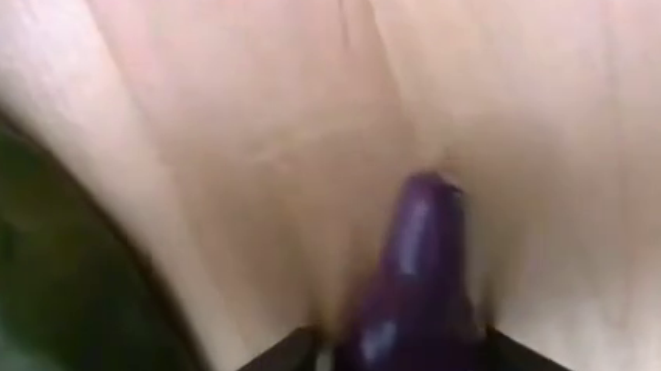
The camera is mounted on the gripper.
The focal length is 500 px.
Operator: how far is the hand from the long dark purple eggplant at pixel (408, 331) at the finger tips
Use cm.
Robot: Around 2.8 cm, I'd say.
